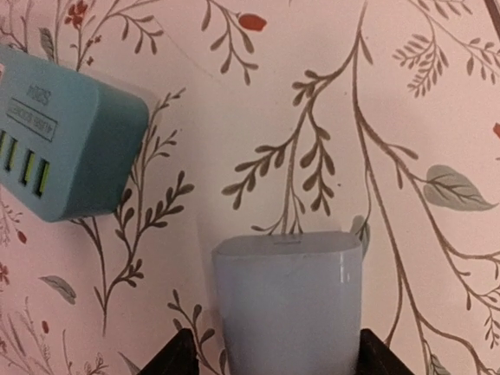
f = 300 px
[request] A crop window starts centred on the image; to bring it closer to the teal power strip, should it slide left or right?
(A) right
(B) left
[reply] (B)
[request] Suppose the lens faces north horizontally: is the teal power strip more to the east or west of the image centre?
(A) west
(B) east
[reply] (A)
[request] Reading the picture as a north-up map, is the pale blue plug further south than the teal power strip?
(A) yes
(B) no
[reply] (A)
